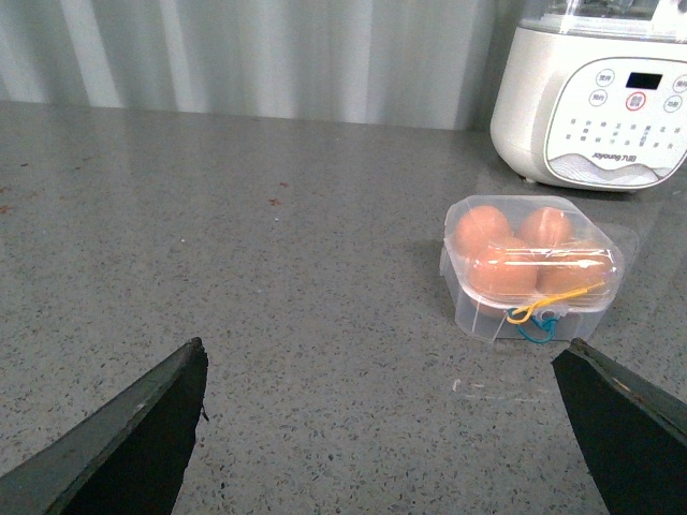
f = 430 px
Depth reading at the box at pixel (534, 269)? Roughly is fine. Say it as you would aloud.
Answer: Twenty-six centimetres.
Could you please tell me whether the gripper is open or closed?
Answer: The gripper is open, with its two dark fingers wide apart.
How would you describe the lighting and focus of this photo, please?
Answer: Evenly lit and mostly sharp.
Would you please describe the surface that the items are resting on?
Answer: They are resting on a dark grey, speckled flat surface.
